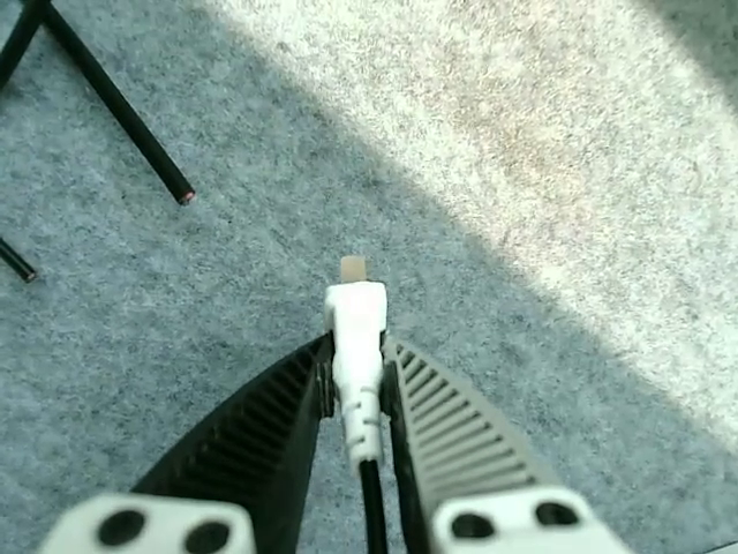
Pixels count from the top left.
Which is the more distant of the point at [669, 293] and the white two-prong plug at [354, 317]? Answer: point at [669, 293]
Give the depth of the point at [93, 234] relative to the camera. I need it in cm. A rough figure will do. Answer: 17
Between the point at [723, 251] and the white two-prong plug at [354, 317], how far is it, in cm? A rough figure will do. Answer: 15
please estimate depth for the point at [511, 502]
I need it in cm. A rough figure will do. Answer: 8
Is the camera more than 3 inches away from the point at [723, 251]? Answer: yes
